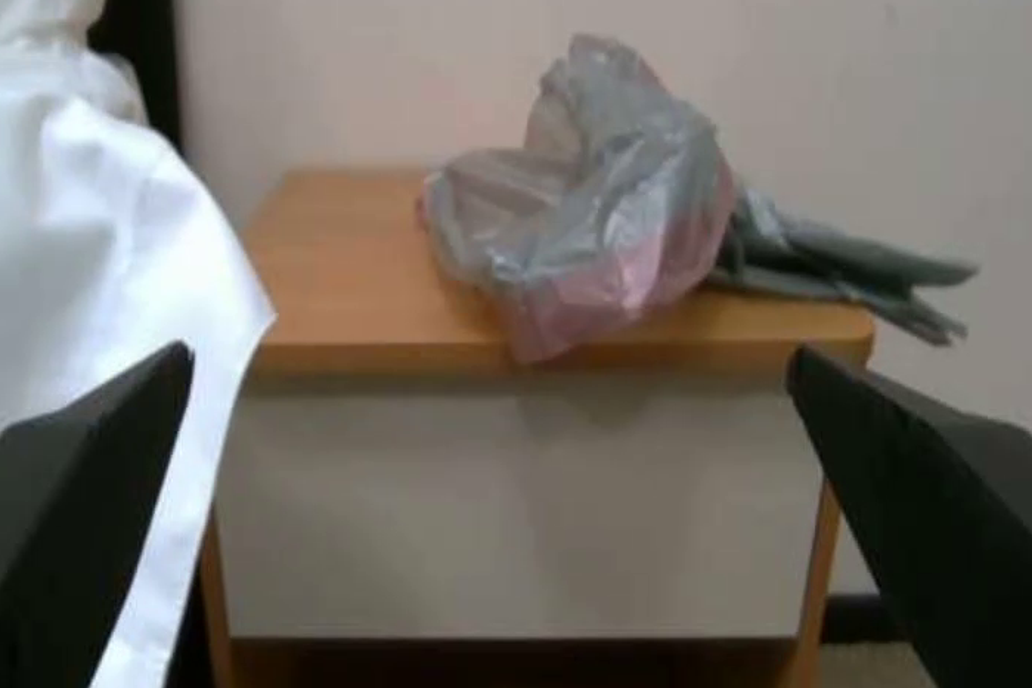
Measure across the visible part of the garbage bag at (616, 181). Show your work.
True size ≈ 14.5 cm
Opposite edges: (493, 298), (693, 108)
Size in pixels = √((693 - 493)² + (298 - 108)²) = 276 px
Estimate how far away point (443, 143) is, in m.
0.688
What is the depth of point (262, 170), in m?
0.699
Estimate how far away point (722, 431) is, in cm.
40.3
